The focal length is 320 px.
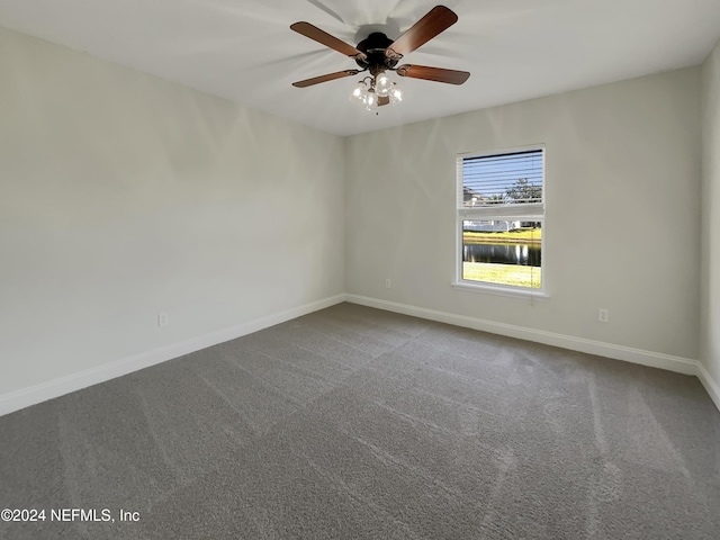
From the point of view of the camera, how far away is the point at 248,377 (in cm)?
266

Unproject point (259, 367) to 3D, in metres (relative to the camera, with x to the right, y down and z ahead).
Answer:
(-0.90, 0.87, 2.84)

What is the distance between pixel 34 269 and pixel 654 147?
495 cm

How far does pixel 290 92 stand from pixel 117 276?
90.2 inches

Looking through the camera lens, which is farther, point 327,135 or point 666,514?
point 327,135

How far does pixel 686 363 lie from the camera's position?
2689 mm

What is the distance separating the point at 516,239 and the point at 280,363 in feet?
9.29

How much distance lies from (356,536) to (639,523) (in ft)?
3.99

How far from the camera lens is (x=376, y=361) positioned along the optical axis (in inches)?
116

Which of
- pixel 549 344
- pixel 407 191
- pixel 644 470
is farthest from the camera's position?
pixel 407 191

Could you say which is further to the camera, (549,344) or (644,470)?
(549,344)

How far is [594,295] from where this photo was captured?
3.07 m

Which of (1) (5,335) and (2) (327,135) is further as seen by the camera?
(2) (327,135)

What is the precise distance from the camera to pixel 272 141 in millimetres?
3801

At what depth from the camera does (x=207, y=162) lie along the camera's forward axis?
321cm

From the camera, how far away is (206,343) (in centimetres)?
329

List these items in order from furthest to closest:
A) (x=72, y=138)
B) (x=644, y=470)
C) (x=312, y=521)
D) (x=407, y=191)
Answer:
(x=407, y=191) → (x=72, y=138) → (x=644, y=470) → (x=312, y=521)

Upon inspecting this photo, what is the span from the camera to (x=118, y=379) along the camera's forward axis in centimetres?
263

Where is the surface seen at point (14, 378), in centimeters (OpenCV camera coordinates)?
(-239, 75, 221)

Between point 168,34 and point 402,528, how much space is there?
3.18m

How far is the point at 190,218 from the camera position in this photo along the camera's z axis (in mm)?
3123

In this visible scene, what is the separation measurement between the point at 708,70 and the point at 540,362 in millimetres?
2584

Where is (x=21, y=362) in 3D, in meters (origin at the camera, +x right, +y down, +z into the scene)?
(-2.37, 0.65, 2.23)
